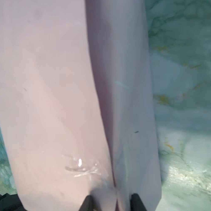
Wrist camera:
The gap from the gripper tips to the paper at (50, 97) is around 7 centimeters.
